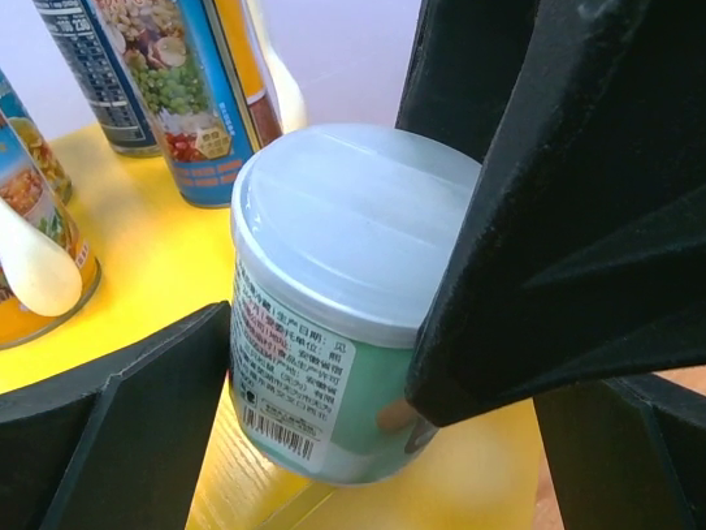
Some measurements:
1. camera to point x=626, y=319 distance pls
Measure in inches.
Looks like 2.9 in.
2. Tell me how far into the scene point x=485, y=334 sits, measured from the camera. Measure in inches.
Point x=485, y=334 sits about 3.0 in away.
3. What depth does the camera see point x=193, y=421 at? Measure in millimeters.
Somewhere near 123 mm.
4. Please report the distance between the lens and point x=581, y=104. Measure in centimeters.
5.0 cm from the camera.
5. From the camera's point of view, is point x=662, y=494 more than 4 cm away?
yes
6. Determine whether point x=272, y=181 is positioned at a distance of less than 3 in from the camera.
no
